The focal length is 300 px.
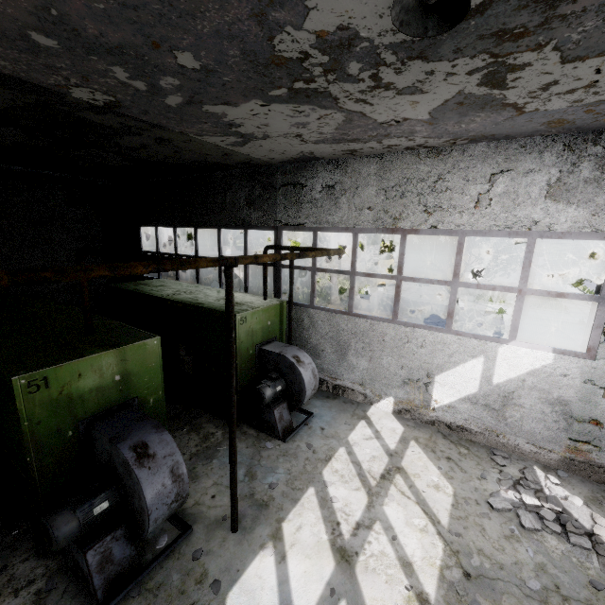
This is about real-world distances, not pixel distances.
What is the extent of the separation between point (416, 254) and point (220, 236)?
7.16 meters

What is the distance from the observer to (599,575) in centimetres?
459

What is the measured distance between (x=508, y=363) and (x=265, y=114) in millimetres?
7256

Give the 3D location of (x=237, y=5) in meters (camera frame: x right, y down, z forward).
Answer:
(-0.59, -2.70, 2.75)

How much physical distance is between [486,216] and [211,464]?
8.02 m

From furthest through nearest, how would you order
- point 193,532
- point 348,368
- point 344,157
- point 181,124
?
point 348,368, point 344,157, point 181,124, point 193,532

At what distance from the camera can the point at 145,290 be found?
30.9 ft

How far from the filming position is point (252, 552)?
4.75 m

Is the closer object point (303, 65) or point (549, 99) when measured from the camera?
point (303, 65)

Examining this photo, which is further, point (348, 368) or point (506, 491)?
point (348, 368)

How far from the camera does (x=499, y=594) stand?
4.30m

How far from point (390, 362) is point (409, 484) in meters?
3.02

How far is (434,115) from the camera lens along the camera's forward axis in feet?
16.8

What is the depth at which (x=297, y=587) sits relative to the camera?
4297 mm

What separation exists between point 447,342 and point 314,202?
17.2ft

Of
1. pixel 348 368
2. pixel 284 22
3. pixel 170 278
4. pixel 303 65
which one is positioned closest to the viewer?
pixel 284 22

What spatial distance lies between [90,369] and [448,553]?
248 inches

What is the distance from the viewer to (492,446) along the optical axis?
24.1 feet

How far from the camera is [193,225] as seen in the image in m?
11.8

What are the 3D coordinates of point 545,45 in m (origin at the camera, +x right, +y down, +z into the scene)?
(2.56, -2.70, 3.18)

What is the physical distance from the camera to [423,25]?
235cm

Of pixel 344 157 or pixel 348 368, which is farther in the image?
pixel 348 368

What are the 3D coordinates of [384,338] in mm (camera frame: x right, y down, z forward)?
(2258, 1005, 8352)
